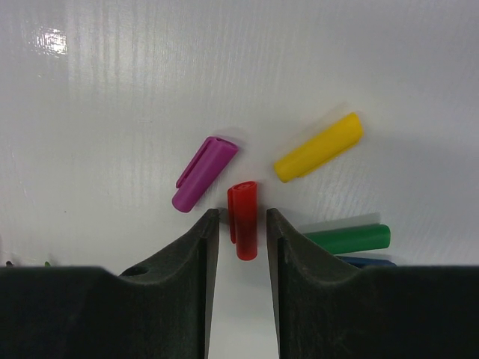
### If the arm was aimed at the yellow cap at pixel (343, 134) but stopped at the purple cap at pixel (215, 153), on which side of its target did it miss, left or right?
Left

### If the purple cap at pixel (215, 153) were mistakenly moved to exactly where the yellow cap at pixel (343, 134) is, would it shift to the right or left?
Right

